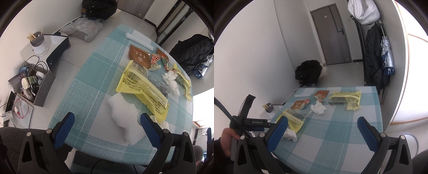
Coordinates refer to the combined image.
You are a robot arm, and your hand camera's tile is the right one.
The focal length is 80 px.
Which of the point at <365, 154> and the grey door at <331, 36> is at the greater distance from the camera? The grey door at <331, 36>.
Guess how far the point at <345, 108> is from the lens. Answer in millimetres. 279 millimetres.
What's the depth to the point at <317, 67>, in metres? 1.322 metres.
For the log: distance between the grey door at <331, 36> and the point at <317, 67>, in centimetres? 147.6 centimetres.
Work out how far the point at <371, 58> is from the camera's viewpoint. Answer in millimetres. 404 millimetres.
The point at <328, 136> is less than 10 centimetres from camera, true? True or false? False.
